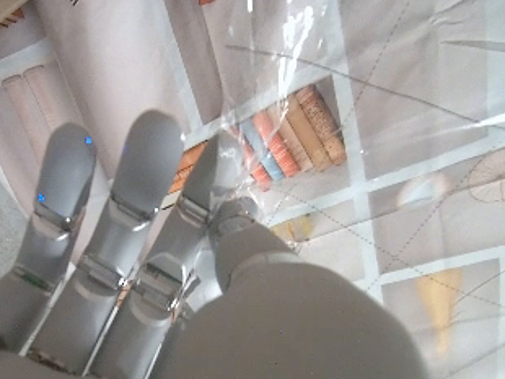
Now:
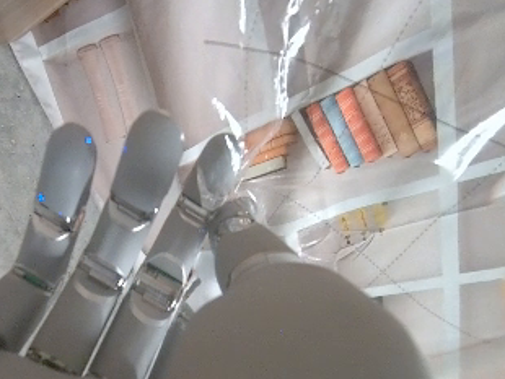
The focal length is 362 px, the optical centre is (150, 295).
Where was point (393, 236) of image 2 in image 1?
[318, 245]
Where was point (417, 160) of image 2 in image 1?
[331, 173]
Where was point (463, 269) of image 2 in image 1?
[382, 270]
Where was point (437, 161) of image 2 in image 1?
[348, 174]
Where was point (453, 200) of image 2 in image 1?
[366, 209]
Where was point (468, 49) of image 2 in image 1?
[361, 74]
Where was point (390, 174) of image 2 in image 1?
[309, 188]
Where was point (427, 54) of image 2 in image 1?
[328, 79]
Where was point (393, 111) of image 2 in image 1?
[305, 130]
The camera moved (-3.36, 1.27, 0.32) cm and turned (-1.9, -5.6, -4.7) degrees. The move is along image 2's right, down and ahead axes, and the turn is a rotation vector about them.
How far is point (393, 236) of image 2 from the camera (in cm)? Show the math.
Match in image 1: (318, 245)
Lens distortion: small
Without the rotation = (318, 245) rotated by (1.9, 5.6, 4.7) degrees = (368, 246)
Shift in x = 368 − 393 = -25 px
Pixels from centre = 368 − 150 = 218 px
Depth = (focal length × move right − pixels from centre × move ahead) ÷ shift = (362 × (-3.36) − 218 × 0.32) ÷ (-25) = (-1216.32 − 69.76) ÷ (-25) = -1286.08 ÷ (-25) = 51.4 cm
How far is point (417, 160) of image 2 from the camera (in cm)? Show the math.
Match in image 1: (331, 173)
Lens distortion: small, but non-square pixels can throw off triangulation
Depth by eye ≈ 47.1 cm
